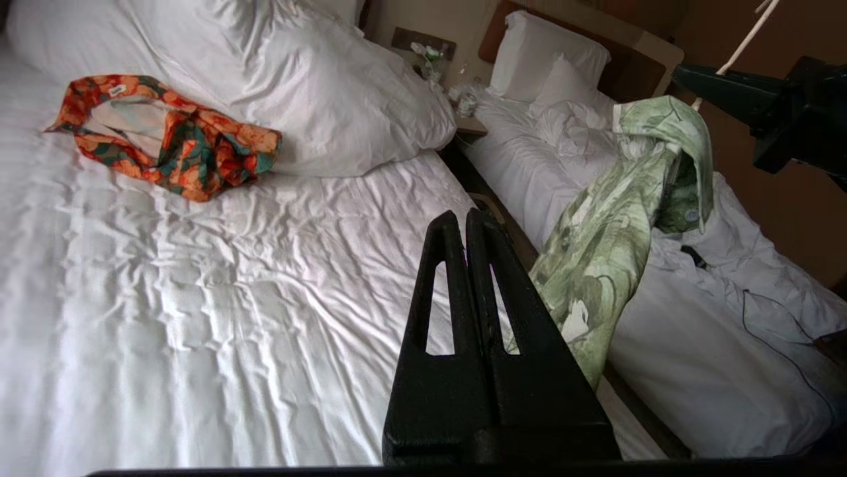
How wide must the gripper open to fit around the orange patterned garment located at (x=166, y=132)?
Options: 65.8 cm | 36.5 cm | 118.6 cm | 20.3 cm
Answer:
20.3 cm
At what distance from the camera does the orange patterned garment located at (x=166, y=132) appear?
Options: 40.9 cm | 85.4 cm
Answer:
85.4 cm
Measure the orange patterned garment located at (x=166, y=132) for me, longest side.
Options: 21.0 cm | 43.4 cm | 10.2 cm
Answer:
43.4 cm
